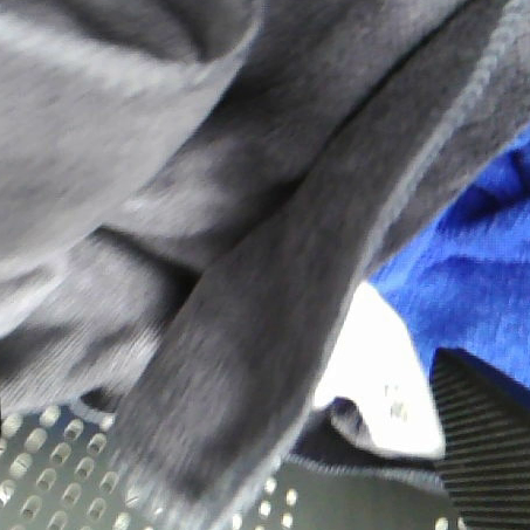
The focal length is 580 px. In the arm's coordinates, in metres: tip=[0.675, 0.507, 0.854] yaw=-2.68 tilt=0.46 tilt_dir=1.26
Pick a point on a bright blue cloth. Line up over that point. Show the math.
Bright blue cloth: pixel (495, 267)
Going straight down, the gripper lands at: (215, 381)
Error right in the image ≈ 0.055 m
Error up in the image ≈ 0.004 m
Image right, in the arm's axes = (cos(yaw), sin(yaw)) = (cos(-2.68), sin(-2.68)) = (-0.895, -0.445)
Image up, in the arm's axes = (-sin(yaw), cos(yaw)) = (0.445, -0.895)
Move = error right × image right + error up × image up = 0.055 × (-0.895, -0.445) + 0.004 × (0.445, -0.895) = (-0.047, -0.028) m
New position = tip + move = (0.675, 0.507) + (-0.047, -0.028) = (0.628, 0.479) m
Length of the move = √((-0.047)² + (-0.028)²) = 0.055 m
Lined up before moving (within 0.02 m)? 0.055 ≥ 0.02, so no
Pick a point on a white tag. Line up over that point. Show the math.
White tag: pixel (372, 372)
Going straight down, the gripper lands at: (215, 381)
Error right in the image ≈ 0.030 m
Error up in the image ≈ 0.011 m
Image right, in the arm's axes = (cos(yaw), sin(yaw)) = (cos(-2.68), sin(-2.68)) = (-0.895, -0.445)
Image up, in the arm's axes = (-sin(yaw), cos(yaw)) = (0.445, -0.895)
Move = error right × image right + error up × image up = 0.030 × (-0.895, -0.445) + 0.011 × (0.445, -0.895) = (-0.022, -0.023) m
New position = tip + move = (0.675, 0.507) + (-0.022, -0.023) = (0.653, 0.484) m
Length of the move = √((-0.022)² + (-0.023)²) = 0.032 m
Lined up before moving (within 0.02 m)? 0.032 ≥ 0.02, so no
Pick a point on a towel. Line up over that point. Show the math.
Towel: pixel (226, 279)
Going straight down, the gripper lands at: (215, 381)
Error right in the image ≈ -0.008 m
Error up in the image ≈ 0.003 m
Image right, in the arm's axes = (cos(yaw), sin(yaw)) = (cos(-2.68), sin(-2.68)) = (-0.895, -0.445)
Image up, in the arm's axes = (-sin(yaw), cos(yaw)) = (0.445, -0.895)
Move = error right × image right + error up × image up = -0.008 × (-0.895, -0.445) + 0.003 × (0.445, -0.895) = (0.008, 0.001) m
New position = tip + move = (0.675, 0.507) + (0.008, 0.001) = (0.683, 0.508) m
Length of the move = √(0.008² + 0.001²) = 0.008 m
Lined up before moving (within 0.02 m)? 0.008 < 0.02, so yes
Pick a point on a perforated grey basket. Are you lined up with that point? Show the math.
Perforated grey basket: pixel (63, 500)
Going straight down, the gripper lands at: (215, 381)
Error right in the image ≈ -0.053 m
Error up in the image ≈ -0.096 m
Image right, in the arm's axes = (cos(yaw), sin(yaw)) = (cos(-2.68), sin(-2.68)) = (-0.895, -0.445)
Image up, in the arm's axes = (-sin(yaw), cos(yaw)) = (0.445, -0.895)
Move = error right × image right + error up × image up = -0.053 × (-0.895, -0.445) + (-0.096) × (0.445, -0.895) = (0.005, 0.110) m
New position = tip + move = (0.675, 0.507) + (0.005, 0.110) = (0.680, 0.617) m
Length of the move = √(0.005² + 0.110²) = 0.110 m
Lined up (within 0.02 m)? 0.110 ≥ 0.02, so no
